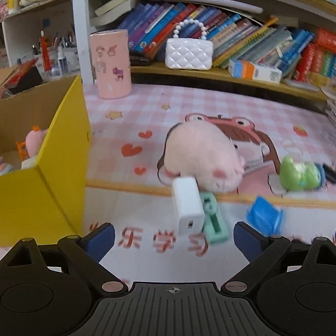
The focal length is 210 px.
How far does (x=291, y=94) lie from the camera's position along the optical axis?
52.6 cm

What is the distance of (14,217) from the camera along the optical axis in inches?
6.34

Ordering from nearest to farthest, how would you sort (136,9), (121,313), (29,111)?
(121,313) → (29,111) → (136,9)

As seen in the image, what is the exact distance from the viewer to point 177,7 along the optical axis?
0.46 metres

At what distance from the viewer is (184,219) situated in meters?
0.20

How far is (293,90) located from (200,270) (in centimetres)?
54.4

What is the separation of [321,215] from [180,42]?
1.628 ft

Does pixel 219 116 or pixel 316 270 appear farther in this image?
pixel 219 116

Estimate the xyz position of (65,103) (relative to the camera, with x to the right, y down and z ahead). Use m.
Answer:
(-0.119, -0.075, 0.216)

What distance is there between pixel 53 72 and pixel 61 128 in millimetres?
625

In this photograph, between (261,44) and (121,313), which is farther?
(261,44)

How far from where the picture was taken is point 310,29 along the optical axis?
0.45m

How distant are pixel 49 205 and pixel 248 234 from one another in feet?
0.52

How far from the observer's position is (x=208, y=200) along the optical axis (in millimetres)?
247

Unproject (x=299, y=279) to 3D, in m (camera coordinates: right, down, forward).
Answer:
(0.045, 0.038, 0.054)

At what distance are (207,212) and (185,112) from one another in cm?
26.0

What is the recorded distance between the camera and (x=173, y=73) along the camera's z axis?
52.9 centimetres

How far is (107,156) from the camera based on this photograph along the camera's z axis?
0.32 meters

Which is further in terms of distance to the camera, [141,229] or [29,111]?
[29,111]

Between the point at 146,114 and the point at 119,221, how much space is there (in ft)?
0.82

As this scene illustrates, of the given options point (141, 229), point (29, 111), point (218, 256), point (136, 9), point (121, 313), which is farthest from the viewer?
point (136, 9)

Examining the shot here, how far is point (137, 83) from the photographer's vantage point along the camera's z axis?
0.55 metres

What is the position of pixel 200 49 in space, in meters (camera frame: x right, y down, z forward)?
(0.082, -0.311, 0.486)
